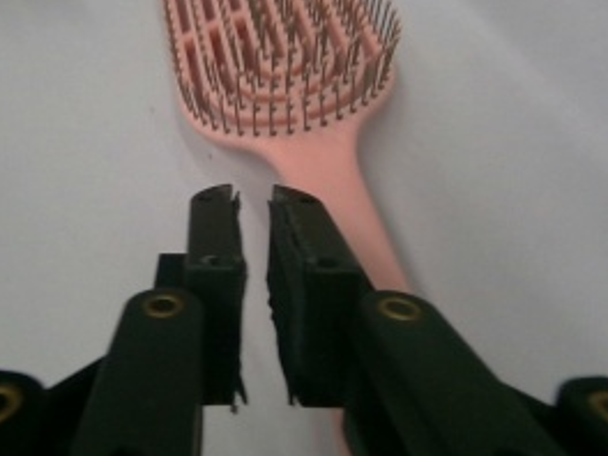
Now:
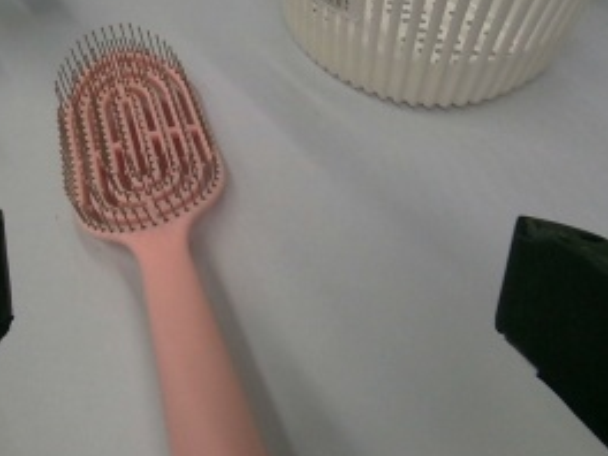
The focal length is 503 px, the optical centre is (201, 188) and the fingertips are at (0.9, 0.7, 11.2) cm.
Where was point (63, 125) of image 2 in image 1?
out of view
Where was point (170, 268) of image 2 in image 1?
[333, 190]
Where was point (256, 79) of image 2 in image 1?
out of view
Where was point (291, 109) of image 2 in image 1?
out of view
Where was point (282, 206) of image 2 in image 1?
[476, 115]
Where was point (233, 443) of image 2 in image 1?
out of view
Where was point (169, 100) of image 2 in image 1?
out of view
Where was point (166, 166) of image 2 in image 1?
[315, 48]
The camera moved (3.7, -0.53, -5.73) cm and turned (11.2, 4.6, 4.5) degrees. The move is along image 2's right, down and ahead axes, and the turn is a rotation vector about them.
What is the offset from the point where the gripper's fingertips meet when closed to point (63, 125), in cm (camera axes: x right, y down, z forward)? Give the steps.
Same point in image 1: out of view, so can't triangulate
Depth ≈ 26.1 cm
Right of the camera = (x - centre x) * depth / focal length = (63 - 201) * 26.1 / 503 = -7.2 cm
Down from the camera = (y - centre y) * depth / focal length = (125 - 188) * 26.1 / 503 = -3.3 cm
From the fingertips = (right, down, depth) - fingertips = (-7.2, -3.3, 26.1) - (0.9, 0.7, 11.2) = (-8.1, -4.0, 14.9) cm
Between the fingers? no
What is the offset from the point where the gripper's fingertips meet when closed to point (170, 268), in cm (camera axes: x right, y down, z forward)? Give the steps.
Same point in image 1: (333, 190)
Lens distortion: small
Corrected for the turn = (333, 190) rotated by (-11.2, -4.6, -4.5) degrees = (296, 280)
Parallax in x = 296 - 170 = 126 px
Pixels from centre = 296 - 201 = 95 px
Depth = (focal length * move right - pixels from centre * move ahead) / parallax = (503 * 3.7 - 95 * (-5.73)) / 126 = (1861.1 - (-544.35)) / 126 = 2405.45 / 126 = 19.1 cm
Right of the camera = (x - centre x) * depth / focal length = (170 - 201) * 19.1 / 503 = -1.2 cm
Down from the camera = (y - centre y) * depth / focal length = (268 - 188) * 19.1 / 503 = 3.0 cm
From the fingertips = (right, down, depth) - fingertips = (-1.2, 3.0, 19.1) - (0.9, 0.7, 11.2) = (-2.1, 2.3, 7.9) cm
Between the fingers? no
